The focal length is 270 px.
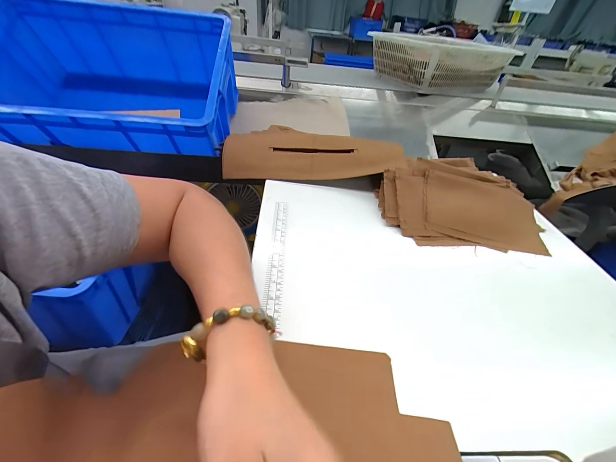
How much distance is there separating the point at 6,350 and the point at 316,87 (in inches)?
35.04

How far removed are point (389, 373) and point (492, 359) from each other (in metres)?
0.285

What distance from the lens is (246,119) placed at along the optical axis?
2.522ft

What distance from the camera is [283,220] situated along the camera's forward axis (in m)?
0.499

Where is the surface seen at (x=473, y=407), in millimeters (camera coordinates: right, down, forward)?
(270, 288, 436)

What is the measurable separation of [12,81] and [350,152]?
79.1cm

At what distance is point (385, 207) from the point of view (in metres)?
0.456

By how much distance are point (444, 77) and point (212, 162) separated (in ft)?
2.552

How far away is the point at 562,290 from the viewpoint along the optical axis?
1.296ft

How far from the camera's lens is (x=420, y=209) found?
43.7cm

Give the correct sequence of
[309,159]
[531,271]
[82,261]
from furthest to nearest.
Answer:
[309,159] → [531,271] → [82,261]

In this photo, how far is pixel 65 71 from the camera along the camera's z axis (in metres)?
0.721

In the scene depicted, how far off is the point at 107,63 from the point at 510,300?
108.0 centimetres

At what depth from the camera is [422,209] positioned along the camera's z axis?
0.436m

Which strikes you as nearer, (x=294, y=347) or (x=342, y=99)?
(x=294, y=347)

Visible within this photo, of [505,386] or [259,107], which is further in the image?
[259,107]

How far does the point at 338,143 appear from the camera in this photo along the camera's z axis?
0.540 m

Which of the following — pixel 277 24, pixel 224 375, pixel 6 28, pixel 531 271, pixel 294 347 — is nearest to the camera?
pixel 224 375

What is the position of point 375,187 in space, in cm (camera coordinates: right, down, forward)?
(12.8, -8.2, 50.8)

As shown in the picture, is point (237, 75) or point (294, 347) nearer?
point (294, 347)

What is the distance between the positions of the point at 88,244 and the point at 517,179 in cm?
202.1

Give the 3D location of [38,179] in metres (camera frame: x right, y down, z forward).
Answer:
(-0.198, -0.038, 0.196)

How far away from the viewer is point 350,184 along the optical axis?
1.698 ft
